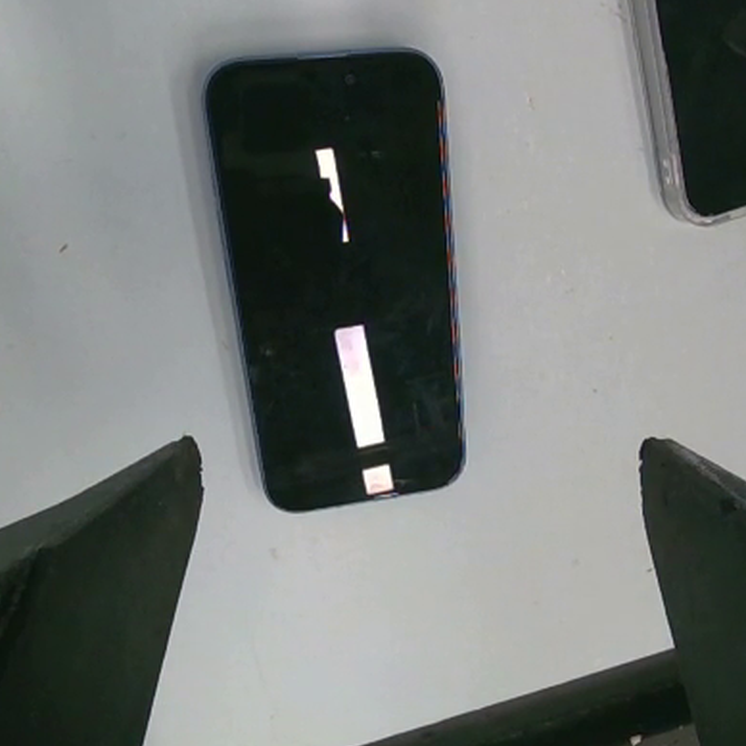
Q1. How far are you from the phone at (328, 144)? Measure from the fingertips.
[a] 0.031 m [b] 0.233 m [c] 0.119 m [d] 0.061 m
A1. c

